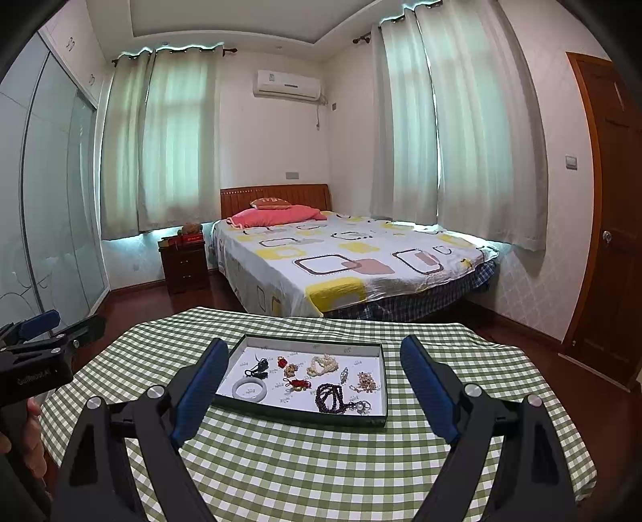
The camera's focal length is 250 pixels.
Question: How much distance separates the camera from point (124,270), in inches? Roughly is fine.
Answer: 84 in

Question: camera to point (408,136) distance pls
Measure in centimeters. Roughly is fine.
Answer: 173 cm

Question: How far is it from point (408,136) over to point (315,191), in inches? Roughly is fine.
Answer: 59 in

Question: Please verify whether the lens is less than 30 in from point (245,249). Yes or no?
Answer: No

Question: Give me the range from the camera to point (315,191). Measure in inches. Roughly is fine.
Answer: 118 in

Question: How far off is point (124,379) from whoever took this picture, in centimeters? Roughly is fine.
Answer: 42 cm

